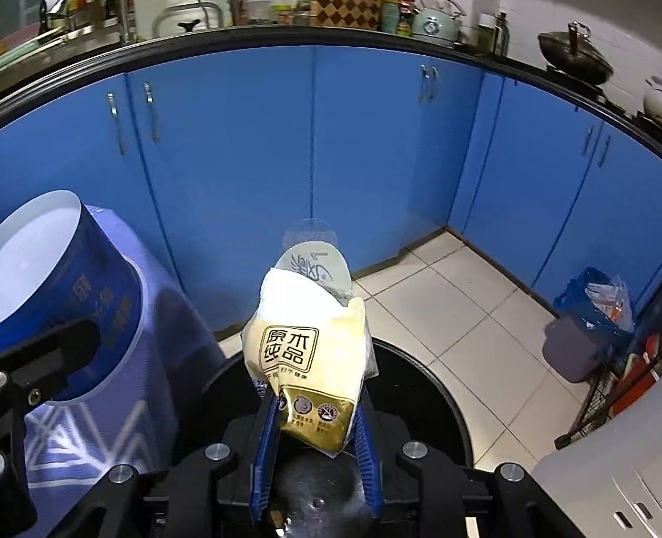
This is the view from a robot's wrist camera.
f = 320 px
| the surface at 286,168/the surface at 166,461 closer to camera | surface at 166,461 |
| closer to viewer the surface at 338,423 vs the surface at 300,44 | surface at 338,423 |
| closer to camera (the surface at 506,363 vs the surface at 261,116) | surface at 261,116 |
| the surface at 496,189 distance to camera (centimeters) | 109.0 |
| est. distance the surface at 496,189 to the surface at 300,44 (centimeters) | 88.5 |
